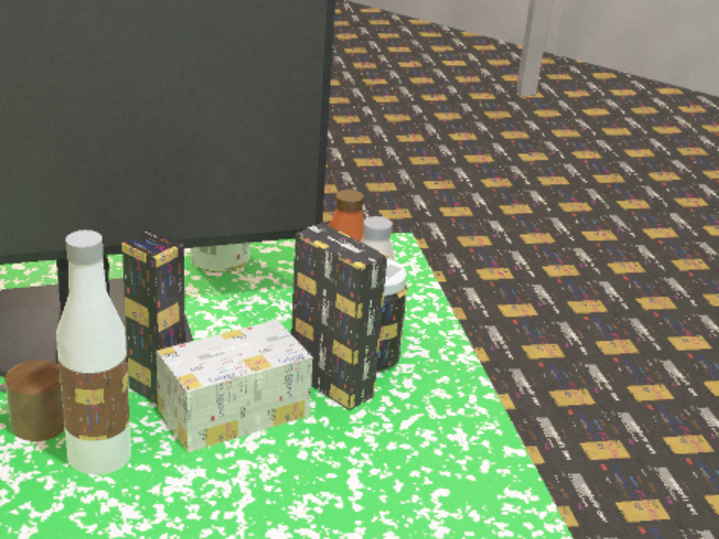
- the cylinder near (35, 401) observed depth: 0.978 m
- less depth (the bottle near (92, 364) vs the surface at (276, 108)): The bottle near (92, 364)
- the box near (233, 384) camera distance: 0.995 m
- larger camera distance the surface at (210, 318) or the surface at (445, 283): The surface at (445, 283)
- farther of the surface at (255, 314) and the surface at (250, 405): The surface at (255, 314)
